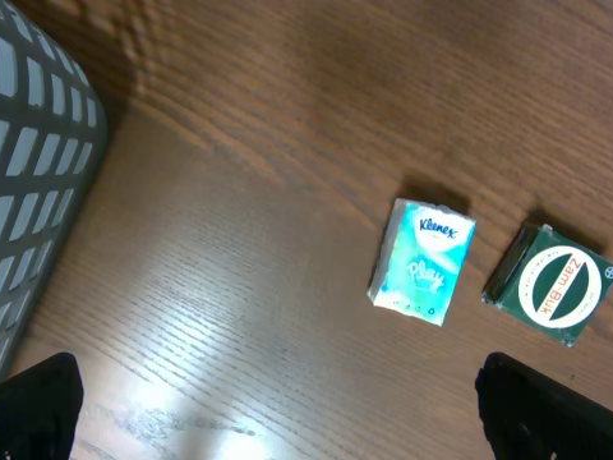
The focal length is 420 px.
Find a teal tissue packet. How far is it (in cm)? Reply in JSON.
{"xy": [429, 231], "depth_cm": 27.3}
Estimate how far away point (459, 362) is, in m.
0.31
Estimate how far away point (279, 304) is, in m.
0.31
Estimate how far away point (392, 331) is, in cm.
31.1
